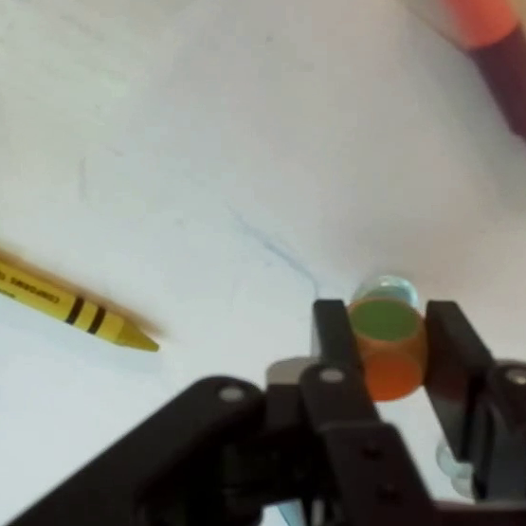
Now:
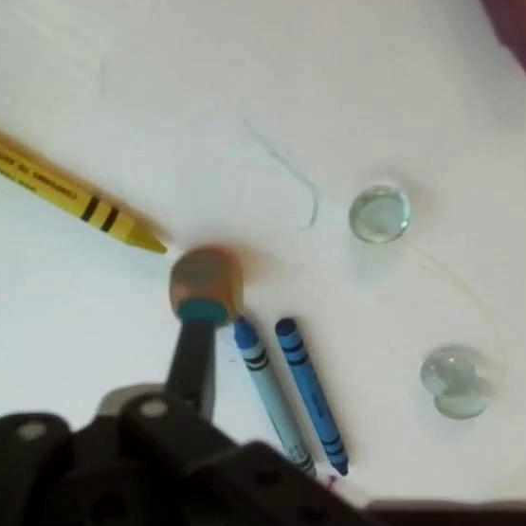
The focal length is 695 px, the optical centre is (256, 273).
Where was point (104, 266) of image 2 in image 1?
[92, 369]
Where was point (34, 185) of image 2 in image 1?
[12, 291]
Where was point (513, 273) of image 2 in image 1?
out of view
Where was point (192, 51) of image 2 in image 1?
[178, 149]
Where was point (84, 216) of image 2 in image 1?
[69, 319]
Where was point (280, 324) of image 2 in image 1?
hidden
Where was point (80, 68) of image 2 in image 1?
[56, 170]
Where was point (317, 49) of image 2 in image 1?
[312, 142]
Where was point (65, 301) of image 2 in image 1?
[53, 400]
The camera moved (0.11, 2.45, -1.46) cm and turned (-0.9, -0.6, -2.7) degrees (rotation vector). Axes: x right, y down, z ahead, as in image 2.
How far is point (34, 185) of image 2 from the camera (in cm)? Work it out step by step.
In image 1: (12, 291)
Lens distortion: small
With the camera's turn undone = (12, 291) rotated by (0.9, 0.6, 2.7) degrees = (20, 269)
Parallax in y = 269 − 185 = 84 px
Pixels from centre = 269 − 273 = -4 px
Depth = (focal length × move down − pixels from centre × move ahead) / parallax = (695 × 2.45 − (-4) × (-1.46)) / 84 = (1702.75 − 5.84) / 84 = 1696.91 / 84 = 20.2 cm
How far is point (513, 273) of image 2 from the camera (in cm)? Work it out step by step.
In image 1: out of view, so can't triangulate
Depth ≈ 21.8 cm
